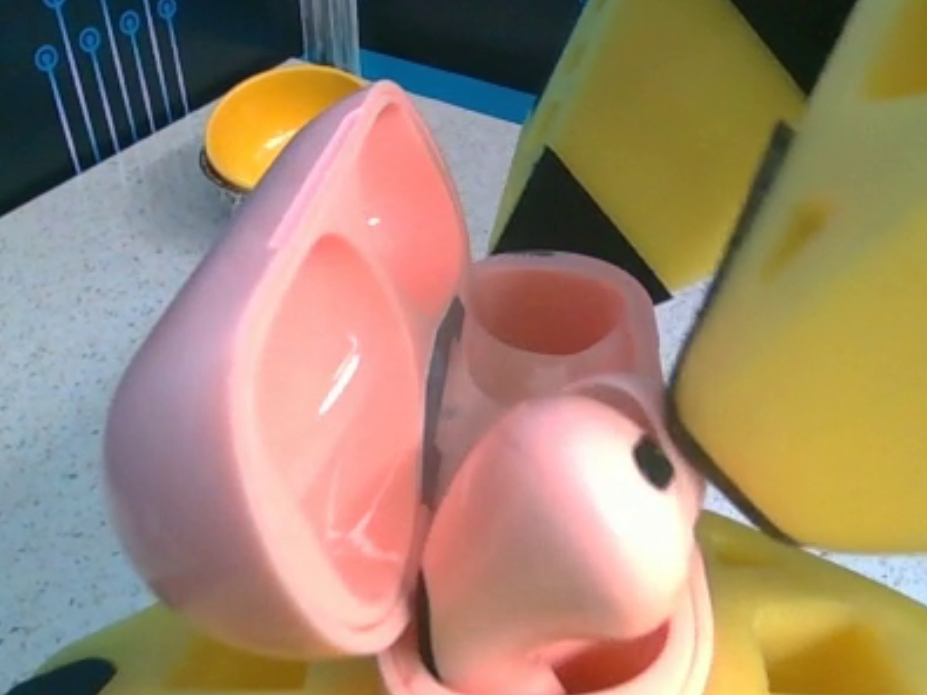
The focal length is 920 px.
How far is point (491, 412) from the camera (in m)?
0.078
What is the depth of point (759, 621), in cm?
6.6
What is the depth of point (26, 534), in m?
0.412
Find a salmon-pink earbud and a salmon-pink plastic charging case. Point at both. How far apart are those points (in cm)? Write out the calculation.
Salmon-pink earbud: at (559, 538), depth ≈ 4.6 cm
Salmon-pink plastic charging case: at (240, 362), depth ≈ 4.7 cm
Offset across the image ≈ 1.9 cm
Depth offset = 4.7 − 4.6 = 0.1 cm
Distance = √(offset across the image² + depth offset²) = √(1.9² + 0.1²) = 1.9 cm
